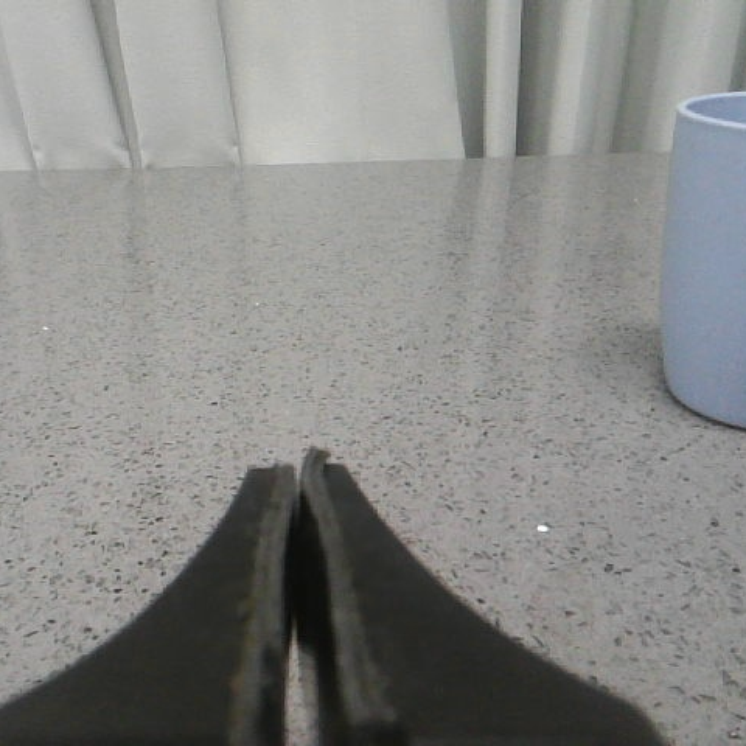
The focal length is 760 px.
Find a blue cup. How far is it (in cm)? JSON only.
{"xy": [726, 233], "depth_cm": 24.1}
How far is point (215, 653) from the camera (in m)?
0.07
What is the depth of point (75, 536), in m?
0.23
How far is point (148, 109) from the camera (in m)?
0.65
